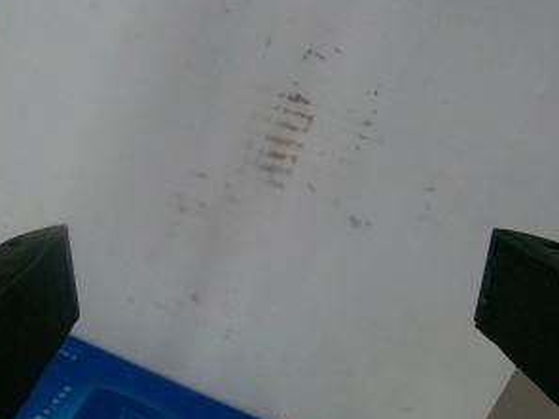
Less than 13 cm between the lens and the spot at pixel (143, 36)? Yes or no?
no

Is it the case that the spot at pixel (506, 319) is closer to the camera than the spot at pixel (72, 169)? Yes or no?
yes

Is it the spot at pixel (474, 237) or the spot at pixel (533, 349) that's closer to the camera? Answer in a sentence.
It's the spot at pixel (533, 349).

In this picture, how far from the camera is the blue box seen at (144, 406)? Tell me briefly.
Looks like 30.7 cm.

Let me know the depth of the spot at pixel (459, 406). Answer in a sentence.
I'd estimate 35.0 cm.

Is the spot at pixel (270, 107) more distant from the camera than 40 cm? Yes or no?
no

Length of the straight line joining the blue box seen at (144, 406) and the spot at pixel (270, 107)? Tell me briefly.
25.1 cm or so.

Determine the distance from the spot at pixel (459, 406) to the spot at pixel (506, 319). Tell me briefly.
31.2 cm

